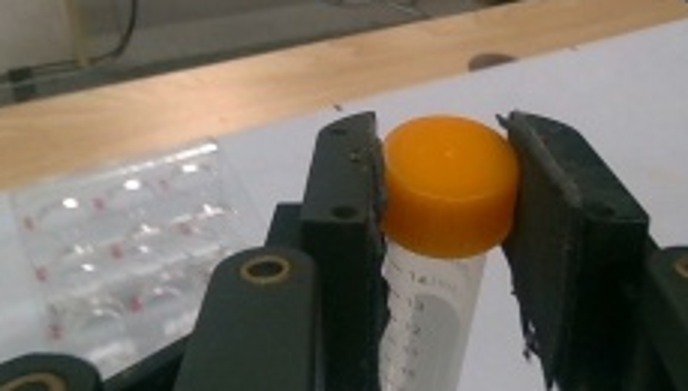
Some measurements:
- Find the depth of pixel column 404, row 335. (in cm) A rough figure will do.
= 11
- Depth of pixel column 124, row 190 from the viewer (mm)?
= 250
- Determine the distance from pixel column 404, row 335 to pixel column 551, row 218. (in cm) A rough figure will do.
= 3
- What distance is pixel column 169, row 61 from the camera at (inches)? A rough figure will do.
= 64
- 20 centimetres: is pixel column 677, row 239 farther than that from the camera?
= Yes
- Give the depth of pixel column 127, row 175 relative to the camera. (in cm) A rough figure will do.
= 25
